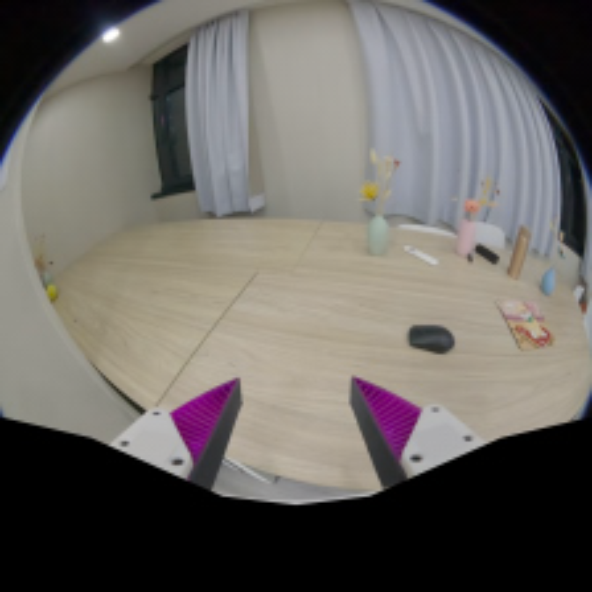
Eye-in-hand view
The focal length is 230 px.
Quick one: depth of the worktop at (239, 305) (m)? 0.568 meters
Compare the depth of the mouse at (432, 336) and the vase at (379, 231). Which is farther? The vase
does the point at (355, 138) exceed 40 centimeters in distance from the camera Yes
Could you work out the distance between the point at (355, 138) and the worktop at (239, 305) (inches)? 46.0 inches
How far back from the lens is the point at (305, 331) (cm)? 48.3 centimeters
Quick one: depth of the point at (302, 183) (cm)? 134.6 centimeters
